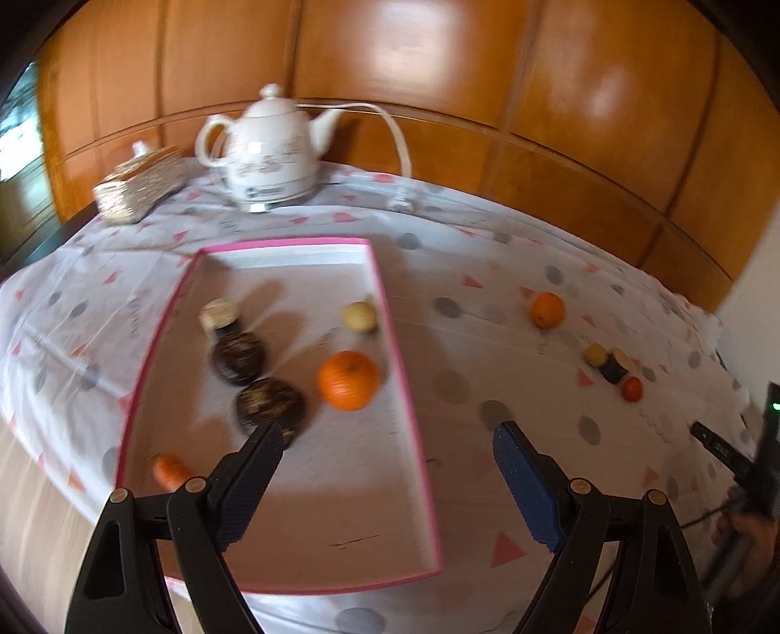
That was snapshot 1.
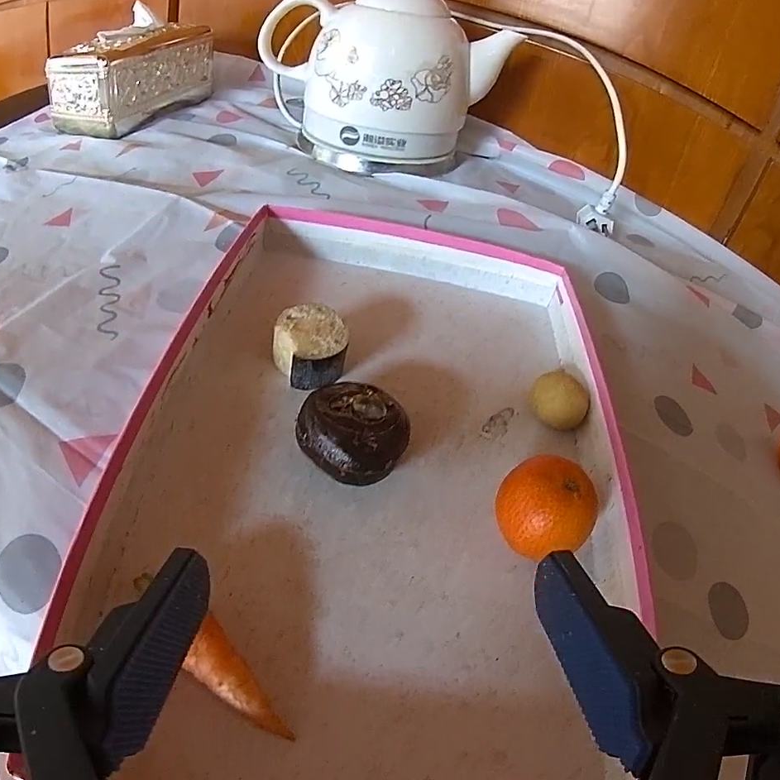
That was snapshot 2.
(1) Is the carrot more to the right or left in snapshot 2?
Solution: left
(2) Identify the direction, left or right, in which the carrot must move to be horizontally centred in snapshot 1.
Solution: right
